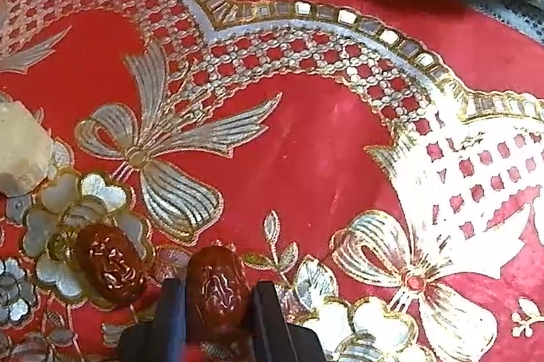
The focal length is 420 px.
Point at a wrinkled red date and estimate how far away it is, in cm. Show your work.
Location: (109, 259)
Opposite edges: (87, 226), (134, 300)
Span in pixels = sqrt((134 - 87)**2 + (300 - 226)**2) = 88 px
Actual span ~ 2.8 cm
Distance = focal length * actual span / span in pixels = 420 * 2.8 / 88 = 13.4 cm
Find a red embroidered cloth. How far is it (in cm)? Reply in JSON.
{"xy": [439, 192], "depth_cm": 13.1}
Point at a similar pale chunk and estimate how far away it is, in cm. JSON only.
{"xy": [7, 147], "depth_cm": 13.9}
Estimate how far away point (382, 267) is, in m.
0.126
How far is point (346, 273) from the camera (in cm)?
12.7
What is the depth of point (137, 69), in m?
0.165
